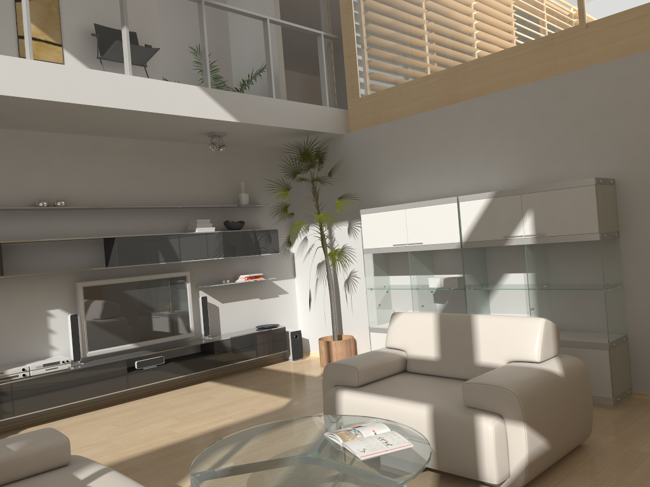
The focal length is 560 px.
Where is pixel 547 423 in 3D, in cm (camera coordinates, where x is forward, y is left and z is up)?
(312, -123, -100)

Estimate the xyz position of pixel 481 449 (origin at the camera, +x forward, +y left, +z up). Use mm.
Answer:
(2992, -832, -1095)

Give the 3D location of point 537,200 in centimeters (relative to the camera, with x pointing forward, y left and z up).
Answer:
(459, -173, 35)

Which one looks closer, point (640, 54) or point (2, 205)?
point (640, 54)

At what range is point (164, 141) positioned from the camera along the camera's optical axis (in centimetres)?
623

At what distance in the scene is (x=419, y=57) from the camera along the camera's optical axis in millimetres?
5952

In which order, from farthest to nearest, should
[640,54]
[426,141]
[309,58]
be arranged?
[309,58]
[426,141]
[640,54]

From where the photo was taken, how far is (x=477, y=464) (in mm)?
3015

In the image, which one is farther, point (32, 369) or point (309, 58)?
point (309, 58)

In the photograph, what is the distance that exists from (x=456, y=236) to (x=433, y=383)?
1786 mm

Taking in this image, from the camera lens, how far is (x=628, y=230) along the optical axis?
4475 mm

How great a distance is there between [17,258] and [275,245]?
2.80 metres

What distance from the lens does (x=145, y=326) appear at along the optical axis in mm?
5875

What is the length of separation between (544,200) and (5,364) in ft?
16.0

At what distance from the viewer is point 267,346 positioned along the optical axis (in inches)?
263

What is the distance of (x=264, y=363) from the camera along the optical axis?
6.98 m

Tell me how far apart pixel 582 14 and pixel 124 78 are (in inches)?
154

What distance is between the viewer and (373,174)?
636 cm

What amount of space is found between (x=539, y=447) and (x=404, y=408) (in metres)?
0.77

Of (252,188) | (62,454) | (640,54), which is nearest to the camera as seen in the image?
(62,454)

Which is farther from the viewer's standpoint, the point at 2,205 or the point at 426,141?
the point at 426,141

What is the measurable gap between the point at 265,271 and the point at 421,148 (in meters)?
2.53

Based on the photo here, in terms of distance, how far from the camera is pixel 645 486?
2.98 meters
